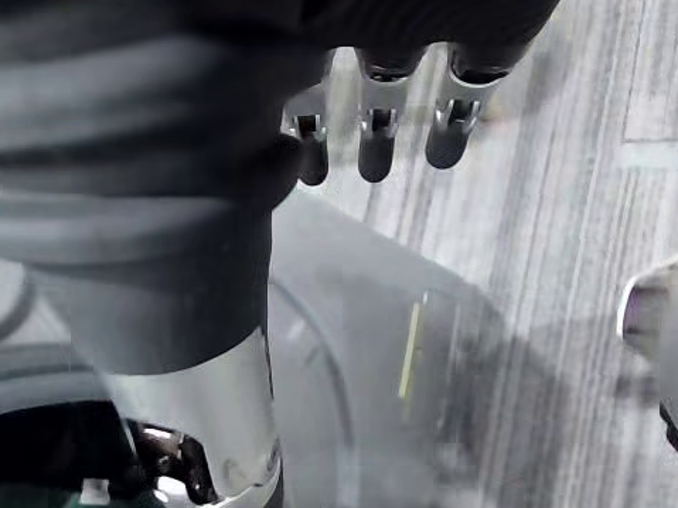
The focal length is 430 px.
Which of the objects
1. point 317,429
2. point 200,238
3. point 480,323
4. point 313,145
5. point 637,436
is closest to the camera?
point 200,238

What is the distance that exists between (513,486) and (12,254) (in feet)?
1.734

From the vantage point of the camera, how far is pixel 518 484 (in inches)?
18.05

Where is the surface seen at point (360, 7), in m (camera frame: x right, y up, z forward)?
(0.003, 0.036, 0.065)

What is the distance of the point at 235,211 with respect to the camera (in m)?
0.065

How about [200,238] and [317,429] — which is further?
[317,429]

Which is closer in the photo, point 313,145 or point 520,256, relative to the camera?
point 313,145

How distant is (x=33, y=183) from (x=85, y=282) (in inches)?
0.67

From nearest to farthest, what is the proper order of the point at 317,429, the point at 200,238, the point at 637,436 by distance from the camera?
the point at 200,238
the point at 317,429
the point at 637,436

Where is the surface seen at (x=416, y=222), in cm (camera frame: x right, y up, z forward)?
(10.7, 4.3, 59.9)

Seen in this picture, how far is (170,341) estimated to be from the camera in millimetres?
80

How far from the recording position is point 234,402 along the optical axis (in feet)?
0.323

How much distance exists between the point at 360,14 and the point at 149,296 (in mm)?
55

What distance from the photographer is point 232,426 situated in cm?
10.3

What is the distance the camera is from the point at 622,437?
41.9cm

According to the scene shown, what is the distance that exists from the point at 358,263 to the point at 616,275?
0.300m

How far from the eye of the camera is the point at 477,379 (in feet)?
1.668

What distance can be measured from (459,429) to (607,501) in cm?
15.6

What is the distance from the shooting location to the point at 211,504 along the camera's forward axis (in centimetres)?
11.6

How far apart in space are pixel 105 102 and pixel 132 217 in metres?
0.016

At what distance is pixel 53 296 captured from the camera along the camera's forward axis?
2.78 inches

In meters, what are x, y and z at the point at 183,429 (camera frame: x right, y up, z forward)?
(-0.036, -0.041, 0.097)

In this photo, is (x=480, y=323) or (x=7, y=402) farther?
(x=480, y=323)
